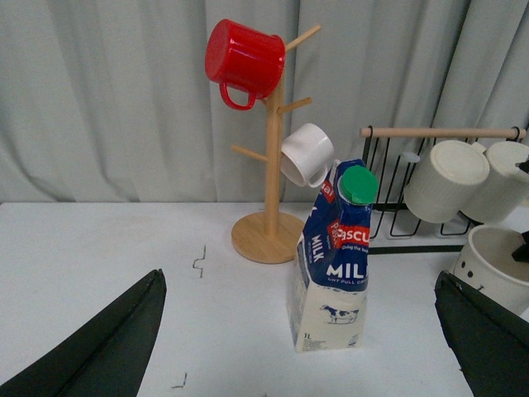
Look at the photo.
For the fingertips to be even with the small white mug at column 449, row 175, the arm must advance 300 mm.
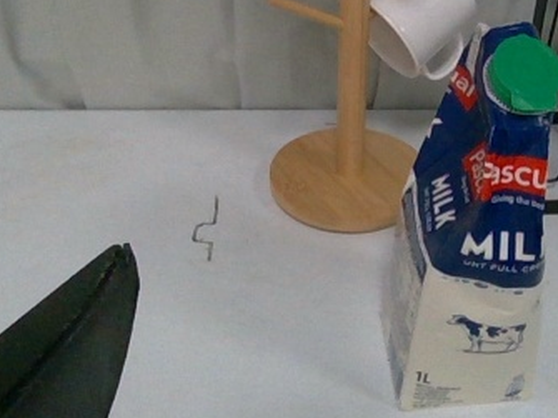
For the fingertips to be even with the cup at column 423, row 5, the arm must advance 362 mm.
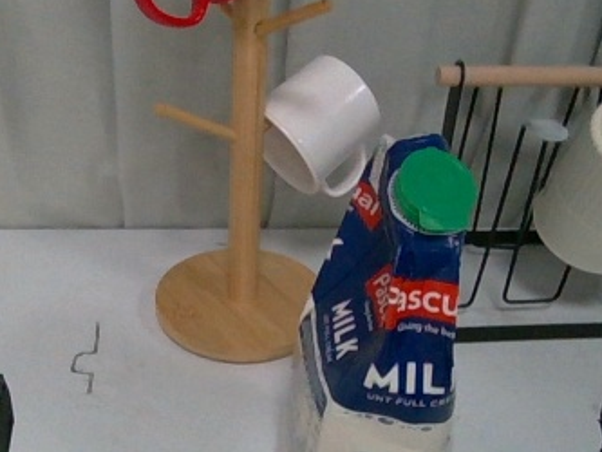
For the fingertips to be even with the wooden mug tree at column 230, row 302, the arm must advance 352 mm.
